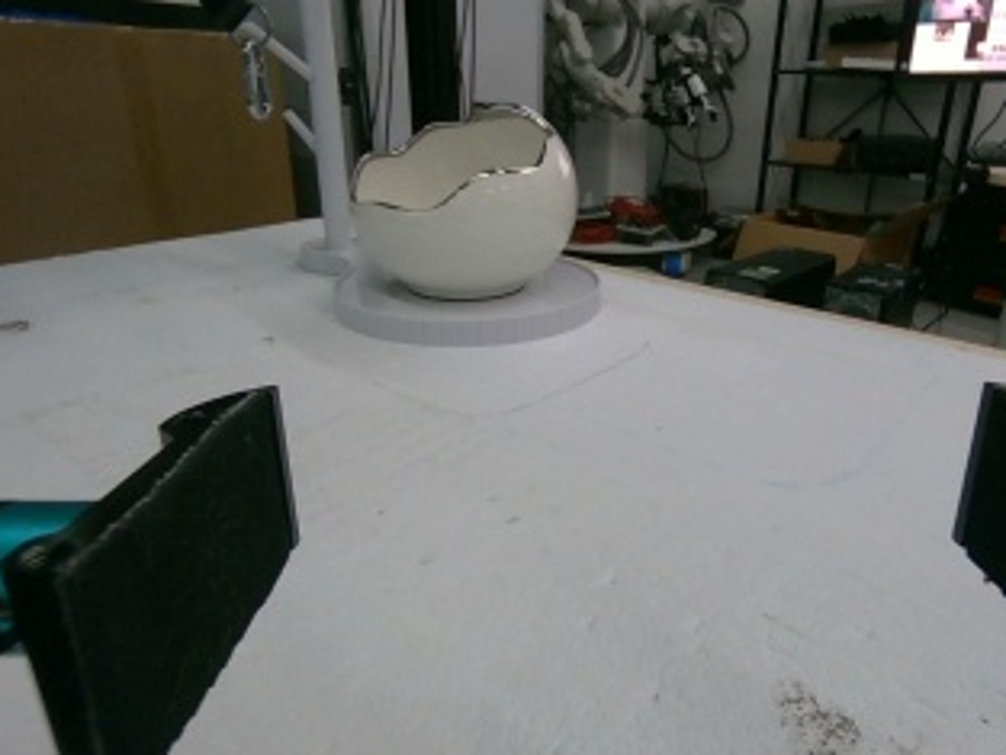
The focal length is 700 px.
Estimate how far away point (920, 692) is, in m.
0.166
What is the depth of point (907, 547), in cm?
21.7
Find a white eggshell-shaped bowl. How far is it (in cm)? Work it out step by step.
Position in the image: (467, 200)
Endpoints: (355, 202), (573, 202)
Apparent span = 573 - 355 = 218 px
True span ≈ 12.1 cm
Distance from the camera = focal length * true span / apparent span = 700 * 12.1 / 218 = 38.9 cm
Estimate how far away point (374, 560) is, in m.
0.211
